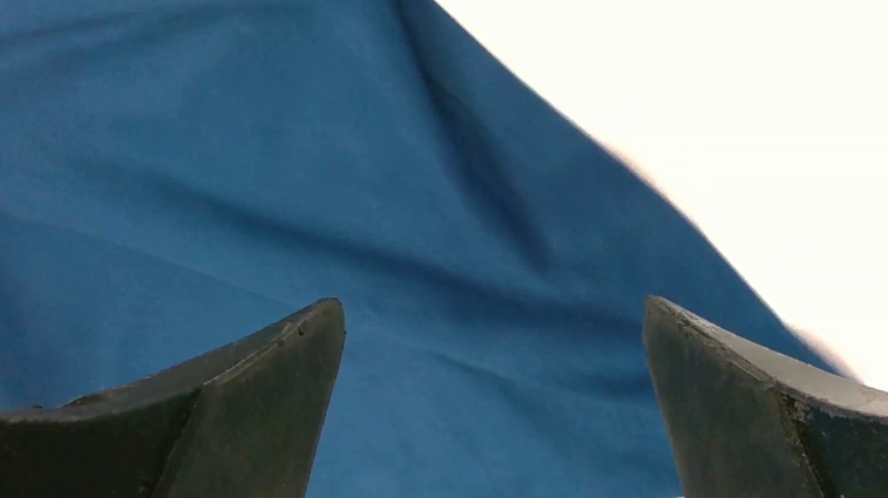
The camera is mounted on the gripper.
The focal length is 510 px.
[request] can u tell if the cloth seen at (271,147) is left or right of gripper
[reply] left
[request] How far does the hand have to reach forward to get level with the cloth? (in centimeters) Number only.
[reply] 11
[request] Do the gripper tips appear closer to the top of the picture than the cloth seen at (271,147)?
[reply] no
